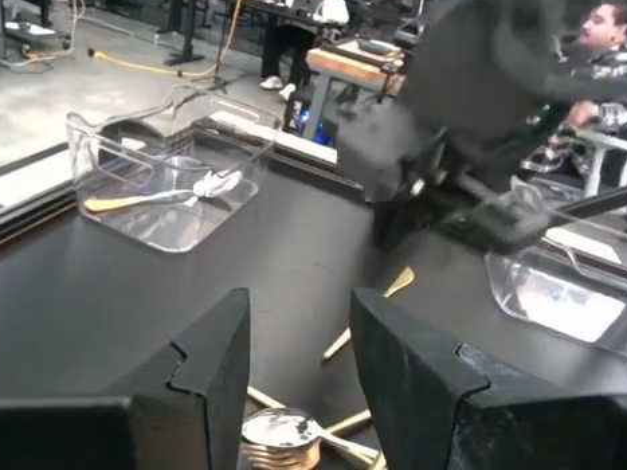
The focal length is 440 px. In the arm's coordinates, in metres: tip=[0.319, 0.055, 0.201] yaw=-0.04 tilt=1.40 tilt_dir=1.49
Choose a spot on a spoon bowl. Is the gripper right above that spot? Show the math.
Spoon bowl: at (278, 437)
Spot straight below the gripper: below the picture
Gap right in the picture ≈ 0.046 m
Gap up in the picture ≈ 0.102 m
Picture right, in the arm's axes = (cos(yaw), sin(yaw)) = (cos(-0.04), sin(-0.04)) = (0.999, -0.040)
Picture up, in the arm's axes = (-sin(yaw), cos(yaw)) = (0.040, 0.999)
Move = gap right · picture right + gap up · picture up = 0.046 · (0.999, -0.040) + 0.102 · (0.040, 0.999) = (0.050, 0.100) m
Goal = tip + move = (0.319, 0.055) + (0.050, 0.100) = (0.369, 0.155) m
Distance to move = √(0.050² + 0.100²) = 0.112 m
Lined up (within 0.02 m)? 0.112 ≥ 0.02, so no
